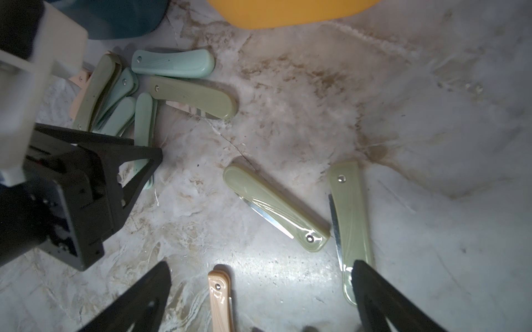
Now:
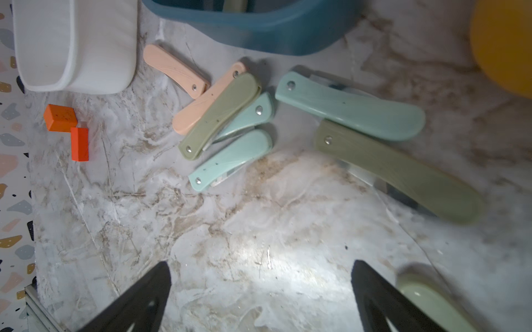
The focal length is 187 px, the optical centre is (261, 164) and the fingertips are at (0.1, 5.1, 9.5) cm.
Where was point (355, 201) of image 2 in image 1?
[196, 129]
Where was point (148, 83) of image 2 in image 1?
[50, 88]
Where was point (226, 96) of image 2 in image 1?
[96, 75]
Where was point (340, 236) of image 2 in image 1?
[193, 158]
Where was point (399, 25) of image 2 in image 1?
[193, 4]
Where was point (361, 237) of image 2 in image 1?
[204, 154]
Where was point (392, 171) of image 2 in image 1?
[190, 97]
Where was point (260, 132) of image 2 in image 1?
[128, 98]
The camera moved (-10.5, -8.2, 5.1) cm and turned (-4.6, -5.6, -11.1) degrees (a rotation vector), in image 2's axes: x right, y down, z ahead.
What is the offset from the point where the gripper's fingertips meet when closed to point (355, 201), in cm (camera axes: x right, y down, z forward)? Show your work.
In image 1: (196, 129)
Lens distortion: small
Without the rotation = (196, 129) rotated by (4.6, 5.6, 11.1) degrees = (224, 104)
Shift in x = 224 − 355 = -131 px
Pixels from centre = 224 − 261 = -37 px
Depth = (focal length × move right − pixels from centre × move ahead) ÷ shift = (187 × (-10.5) − (-37) × 5.1) ÷ (-131) = (-1963.5 − (-188.7)) ÷ (-131) = -1774.8 ÷ (-131) = 13.5 cm
Right of the camera ≈ 6.8 cm
Down from the camera ≈ 2.5 cm
From the fingertips = (right, down, depth) − fingertips = (6.8, 2.5, 13.5) − (0.1, 5.1, 9.5) = (6.7, -2.6, 4.0) cm
Would the fingertips close on that exact spot? no
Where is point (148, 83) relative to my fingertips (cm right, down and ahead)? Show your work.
In image 1: (50, 88)
Lens distortion: small
Without the rotation = (50, 88) rotated by (4.6, 5.6, 11.1) degrees = (98, 42)
Shift in x = 98 − 148 = -50 px
Pixels from centre = 98 − 261 = -163 px
Depth = (focal length × move right − pixels from centre × move ahead) ÷ shift = (187 × (-10.5) − (-163) × 5.1) ÷ (-50) = (-1963.5 − (-831.3)) ÷ (-50) = -1132.2 ÷ (-50) = 22.6 cm
Right of the camera ≈ -13.7 cm
Down from the camera ≈ -9.1 cm
From the fingertips = (right, down, depth) − fingertips = (-13.7, -9.1, 22.6) − (0.1, 5.1, 9.5) = (-13.8, -14.2, 13.1) cm
Would the fingertips close on that exact spot? no
